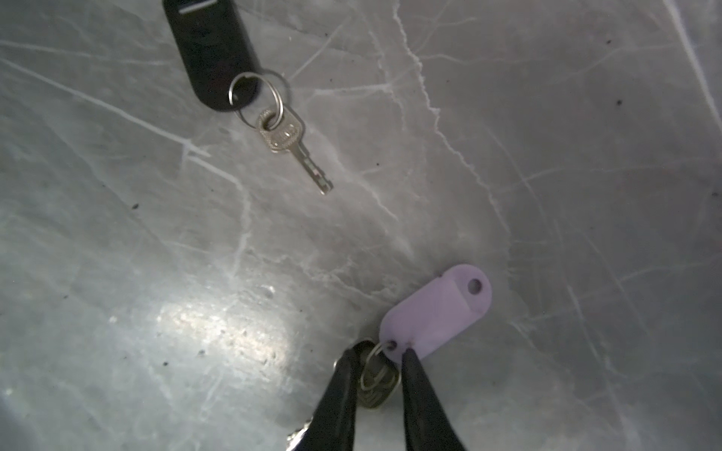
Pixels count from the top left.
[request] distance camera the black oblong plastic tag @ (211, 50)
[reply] Approx. 8.9 centimeters
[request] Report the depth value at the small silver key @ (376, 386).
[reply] Approx. 9.9 centimeters
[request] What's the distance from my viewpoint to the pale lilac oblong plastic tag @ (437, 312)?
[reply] Approx. 10.0 centimeters
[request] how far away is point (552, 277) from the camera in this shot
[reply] Approx. 10.7 centimeters
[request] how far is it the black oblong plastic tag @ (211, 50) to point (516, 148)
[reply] Approx. 12.0 centimeters
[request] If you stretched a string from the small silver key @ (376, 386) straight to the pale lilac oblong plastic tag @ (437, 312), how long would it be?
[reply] Approx. 3.6 centimeters
